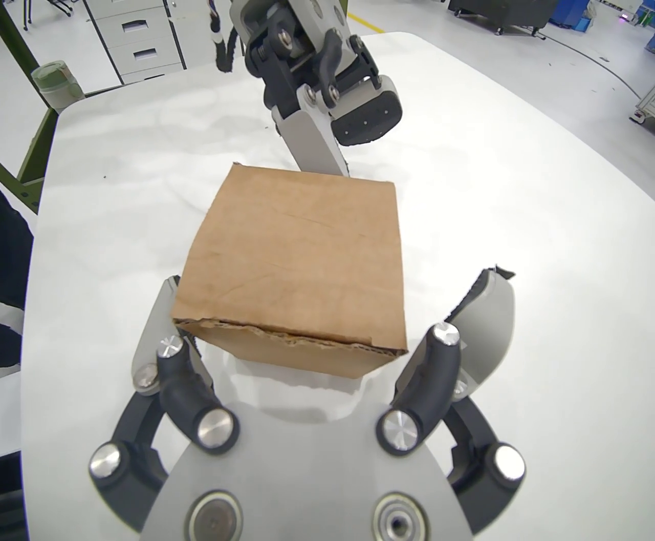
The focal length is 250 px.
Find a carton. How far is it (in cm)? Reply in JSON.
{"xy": [301, 247], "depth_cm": 9.3}
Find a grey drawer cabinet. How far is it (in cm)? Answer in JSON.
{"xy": [139, 36], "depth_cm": 120.4}
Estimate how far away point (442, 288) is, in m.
0.179
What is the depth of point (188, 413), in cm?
6.3
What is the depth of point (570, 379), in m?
0.145
